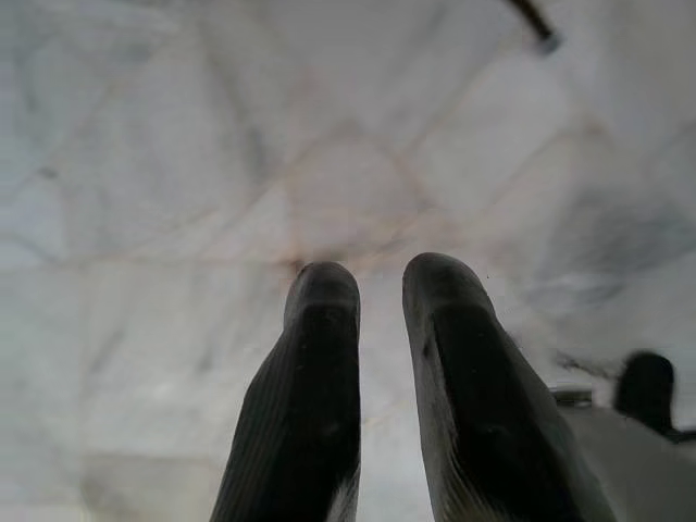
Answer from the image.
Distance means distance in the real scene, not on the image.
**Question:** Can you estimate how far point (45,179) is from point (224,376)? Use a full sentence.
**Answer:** Between point (224,376) and point (45,179), the distance is 49.6 cm.

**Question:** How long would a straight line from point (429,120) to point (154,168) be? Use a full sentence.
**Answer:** The direct distance between point (429,120) and point (154,168) works out to 47.9 cm.

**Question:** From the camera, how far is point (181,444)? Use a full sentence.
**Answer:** The distance from the camera to point (181,444) is 73.6 cm.

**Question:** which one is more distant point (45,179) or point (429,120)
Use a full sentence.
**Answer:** Ranking point (45,179) and point (429,120) by depth, the farther comes out as point (45,179).

